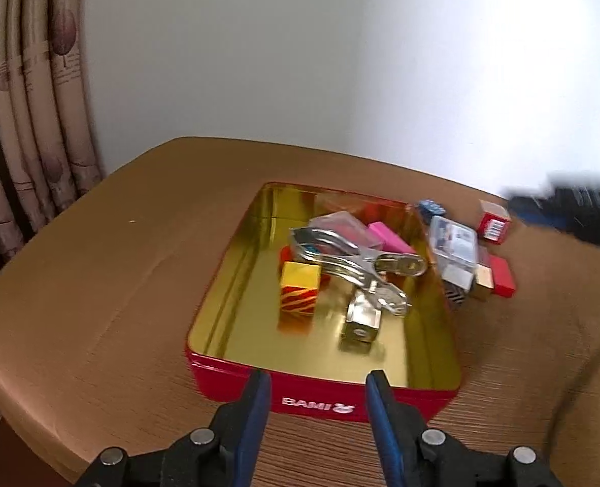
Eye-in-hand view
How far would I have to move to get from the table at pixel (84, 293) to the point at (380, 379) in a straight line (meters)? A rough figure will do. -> 0.32 m
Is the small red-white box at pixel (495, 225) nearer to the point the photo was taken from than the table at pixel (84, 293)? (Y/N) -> N
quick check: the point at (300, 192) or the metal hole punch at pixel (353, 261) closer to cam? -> The metal hole punch at pixel (353, 261)
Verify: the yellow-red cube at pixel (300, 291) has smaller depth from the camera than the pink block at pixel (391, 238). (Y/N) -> Y
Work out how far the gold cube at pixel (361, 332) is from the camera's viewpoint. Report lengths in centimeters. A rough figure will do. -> 25 cm
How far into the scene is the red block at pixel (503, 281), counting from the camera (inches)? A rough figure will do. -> 12 in
